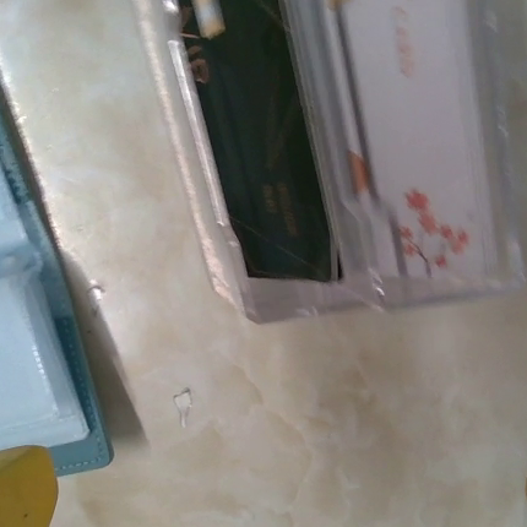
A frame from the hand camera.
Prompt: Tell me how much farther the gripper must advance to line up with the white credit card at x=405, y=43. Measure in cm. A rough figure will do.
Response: approx. 5 centimeters

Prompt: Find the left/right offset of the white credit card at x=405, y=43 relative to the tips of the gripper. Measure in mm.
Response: 26 millimeters to the right

